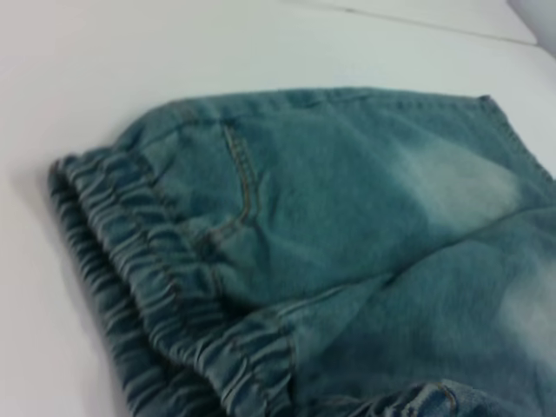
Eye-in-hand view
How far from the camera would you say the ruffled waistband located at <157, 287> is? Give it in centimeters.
23.5
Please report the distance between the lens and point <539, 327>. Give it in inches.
15.1
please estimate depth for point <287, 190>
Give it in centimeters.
33.4
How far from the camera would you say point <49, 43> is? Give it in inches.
12.1
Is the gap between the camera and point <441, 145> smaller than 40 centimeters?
no
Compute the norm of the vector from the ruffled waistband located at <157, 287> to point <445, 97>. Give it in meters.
0.401
